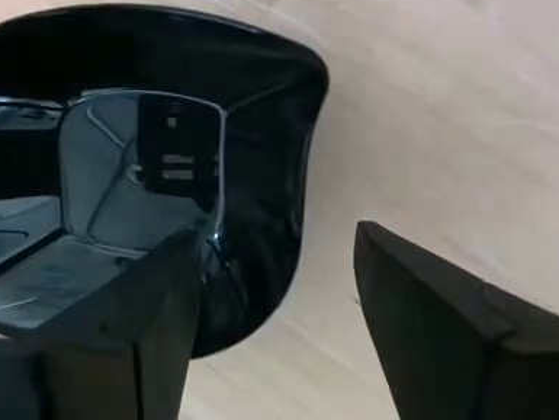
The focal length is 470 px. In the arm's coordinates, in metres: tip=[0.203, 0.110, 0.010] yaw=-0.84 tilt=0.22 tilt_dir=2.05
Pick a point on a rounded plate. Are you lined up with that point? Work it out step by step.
Rounded plate: at (125, 173)
Where the gripper would land: (274, 235)
Gap right in the picture ≈ -0.036 m
Gap up in the picture ≈ 0.014 m
Picture right, in the arm's axes = (cos(yaw), sin(yaw)) = (cos(-0.84), sin(-0.84)) = (0.667, -0.745)
Picture up, in the arm's axes = (-sin(yaw), cos(yaw)) = (0.745, 0.667)
Move = gap right × picture right + gap up × picture up = -0.036 × (0.667, -0.745) + 0.014 × (0.745, 0.667) = (-0.014, 0.036) m
New position = tip + move = (0.203, 0.110) + (-0.014, 0.036) = (0.189, 0.146) m
Distance to move = √((-0.014)² + 0.036²) = 0.039 m
Lined up (within 0.02 m)? 0.039 ≥ 0.02, so no
